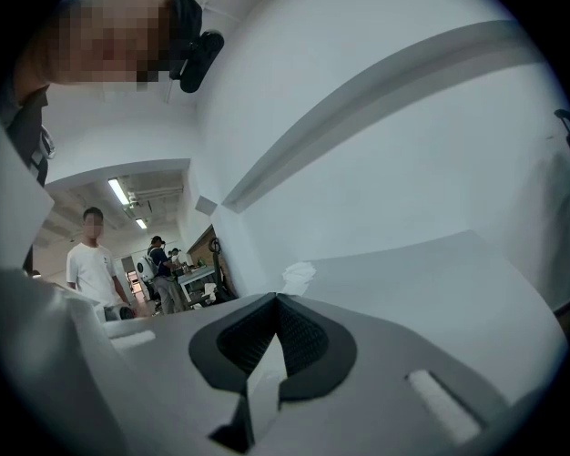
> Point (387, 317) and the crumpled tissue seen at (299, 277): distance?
Approximately 44.2 cm.
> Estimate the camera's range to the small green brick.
Can't see any small green brick.
